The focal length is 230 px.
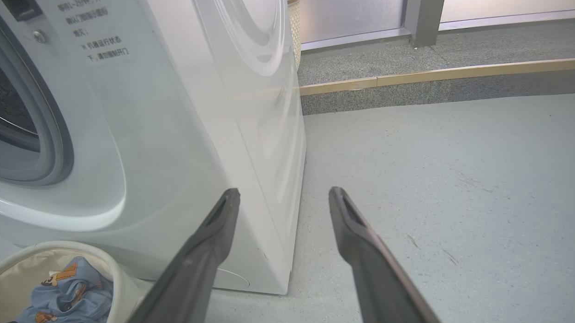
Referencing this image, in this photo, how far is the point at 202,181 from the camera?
0.18 m

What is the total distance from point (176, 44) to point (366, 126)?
0.66m

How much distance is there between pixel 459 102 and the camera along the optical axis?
712mm

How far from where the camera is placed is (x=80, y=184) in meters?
0.25

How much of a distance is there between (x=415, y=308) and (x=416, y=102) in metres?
0.81

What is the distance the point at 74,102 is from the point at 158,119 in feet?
0.29

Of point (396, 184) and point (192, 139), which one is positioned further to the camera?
point (396, 184)

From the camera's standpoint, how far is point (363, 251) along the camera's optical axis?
0.07m

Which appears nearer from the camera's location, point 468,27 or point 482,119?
point 482,119

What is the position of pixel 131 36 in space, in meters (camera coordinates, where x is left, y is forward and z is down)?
(0.079, 0.112, -0.063)

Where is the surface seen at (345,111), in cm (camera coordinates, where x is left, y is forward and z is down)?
(-19.7, 77.7, -17.0)

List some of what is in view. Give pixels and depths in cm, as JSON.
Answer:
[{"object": "washing machine", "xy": [174, 135], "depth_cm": 15.3}, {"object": "basket", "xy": [54, 245], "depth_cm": 32.1}]

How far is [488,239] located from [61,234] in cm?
70.0

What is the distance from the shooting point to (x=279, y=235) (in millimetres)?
339

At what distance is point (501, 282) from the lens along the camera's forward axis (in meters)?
0.35

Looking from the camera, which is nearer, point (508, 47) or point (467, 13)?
point (508, 47)

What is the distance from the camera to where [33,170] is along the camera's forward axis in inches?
9.87

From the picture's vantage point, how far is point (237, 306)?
0.40m
